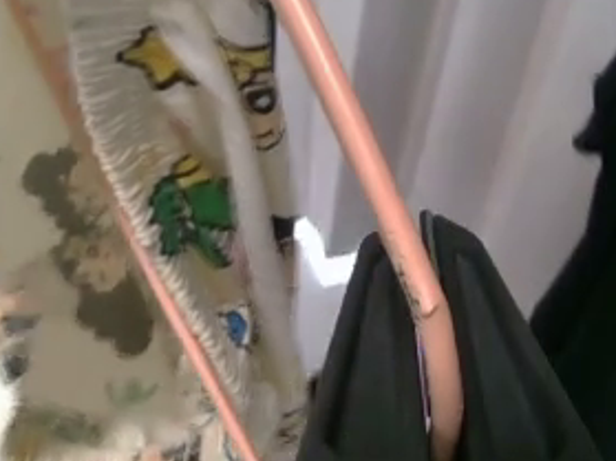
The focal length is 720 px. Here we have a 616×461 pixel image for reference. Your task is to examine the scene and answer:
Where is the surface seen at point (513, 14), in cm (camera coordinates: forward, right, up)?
(101.4, 29.6, 31.1)

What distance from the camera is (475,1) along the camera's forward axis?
3.433 feet

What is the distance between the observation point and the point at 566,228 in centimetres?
113.6

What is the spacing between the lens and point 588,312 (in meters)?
0.559

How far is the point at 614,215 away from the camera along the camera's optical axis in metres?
0.551

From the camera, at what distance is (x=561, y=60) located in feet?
3.255

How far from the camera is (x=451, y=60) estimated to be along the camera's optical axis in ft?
3.731

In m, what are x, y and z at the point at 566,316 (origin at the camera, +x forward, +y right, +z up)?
(0.615, 0.230, -0.077)

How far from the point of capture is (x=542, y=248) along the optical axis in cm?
119.3

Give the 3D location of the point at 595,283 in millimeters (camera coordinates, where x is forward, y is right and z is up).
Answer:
(557, 232, -43)

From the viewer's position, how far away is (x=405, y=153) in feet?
4.353

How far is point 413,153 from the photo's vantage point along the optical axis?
4.300ft
